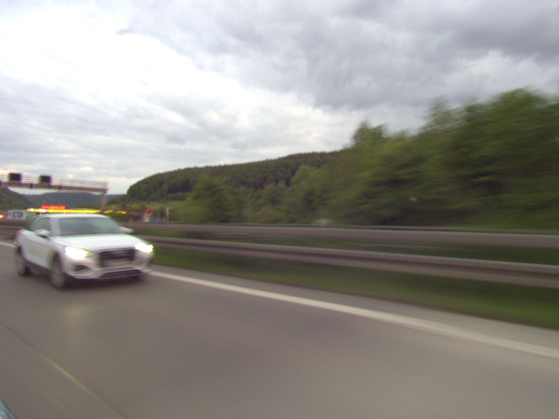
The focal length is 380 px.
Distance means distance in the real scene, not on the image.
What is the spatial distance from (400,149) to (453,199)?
318 inches

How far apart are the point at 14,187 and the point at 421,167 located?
5447cm

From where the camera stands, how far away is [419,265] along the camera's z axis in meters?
6.40

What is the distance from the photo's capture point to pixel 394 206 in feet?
124

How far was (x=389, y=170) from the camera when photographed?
3872 cm

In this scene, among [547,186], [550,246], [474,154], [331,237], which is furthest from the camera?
[474,154]

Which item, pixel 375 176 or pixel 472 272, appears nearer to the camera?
pixel 472 272

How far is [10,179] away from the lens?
5327cm

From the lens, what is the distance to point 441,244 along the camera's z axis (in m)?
8.69

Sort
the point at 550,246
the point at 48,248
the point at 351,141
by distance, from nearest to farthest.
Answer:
the point at 550,246
the point at 48,248
the point at 351,141

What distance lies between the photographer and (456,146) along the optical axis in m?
45.1

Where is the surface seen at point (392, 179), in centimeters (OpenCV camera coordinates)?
(1196, -307, 3950)

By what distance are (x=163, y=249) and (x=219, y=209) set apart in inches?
2007

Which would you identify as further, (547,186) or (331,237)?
(547,186)

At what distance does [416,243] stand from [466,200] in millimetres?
28691

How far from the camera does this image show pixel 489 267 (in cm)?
566

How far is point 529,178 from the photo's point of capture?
32.4 m

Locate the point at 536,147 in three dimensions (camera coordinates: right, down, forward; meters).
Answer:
(22.38, -5.23, 32.45)

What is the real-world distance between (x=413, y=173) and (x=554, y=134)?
12.4 meters

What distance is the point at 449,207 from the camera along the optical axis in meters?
34.3

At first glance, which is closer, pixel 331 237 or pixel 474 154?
pixel 331 237

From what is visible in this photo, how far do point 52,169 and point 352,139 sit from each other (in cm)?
5153

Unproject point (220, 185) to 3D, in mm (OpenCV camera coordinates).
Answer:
(-10282, -4157, 66845)
